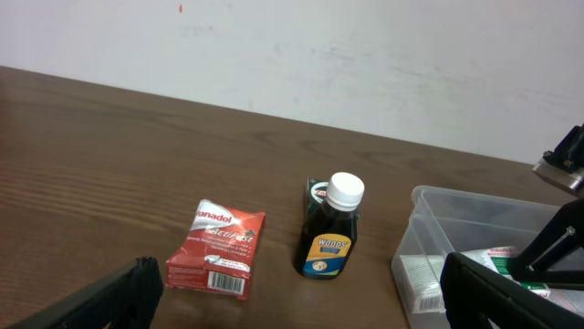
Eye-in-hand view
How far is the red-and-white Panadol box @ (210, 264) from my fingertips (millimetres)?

I'd put it at 172 millimetres.

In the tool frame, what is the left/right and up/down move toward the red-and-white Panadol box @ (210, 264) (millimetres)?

It's 69 millimetres to the left and 110 millimetres down in the gripper's frame.

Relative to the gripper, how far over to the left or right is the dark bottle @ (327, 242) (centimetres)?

Should be 3.0 centimetres to the right.

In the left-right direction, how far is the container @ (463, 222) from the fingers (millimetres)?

My estimate is 180 millimetres to the right.

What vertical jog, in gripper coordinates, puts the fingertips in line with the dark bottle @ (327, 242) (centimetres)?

The TCP, moving up or down in gripper coordinates to center on the dark bottle @ (327, 242), needs to go 10.7 centimetres down.

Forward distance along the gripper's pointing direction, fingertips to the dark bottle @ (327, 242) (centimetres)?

Approx. 13.7 centimetres.

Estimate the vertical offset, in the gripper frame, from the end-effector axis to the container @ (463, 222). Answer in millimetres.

The up/down offset of the container @ (463, 222) from the tool axis, in the gripper frame, is 120 millimetres down.

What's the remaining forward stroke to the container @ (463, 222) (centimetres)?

The container @ (463, 222) is 18.4 centimetres ahead.

